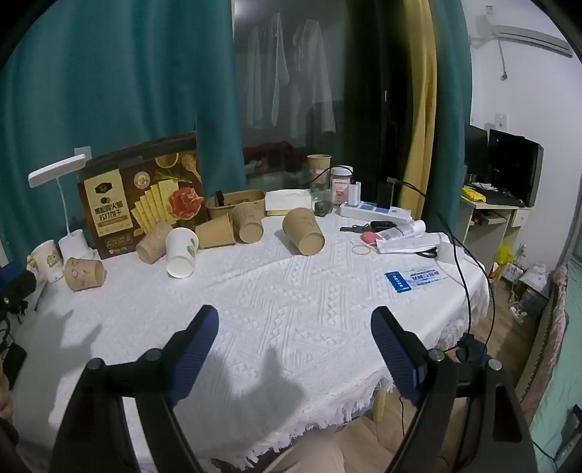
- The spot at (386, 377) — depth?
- 24.3cm
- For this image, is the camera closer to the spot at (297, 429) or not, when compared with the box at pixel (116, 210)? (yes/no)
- yes
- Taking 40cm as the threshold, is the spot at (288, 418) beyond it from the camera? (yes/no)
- no
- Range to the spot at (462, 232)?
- 90.3cm
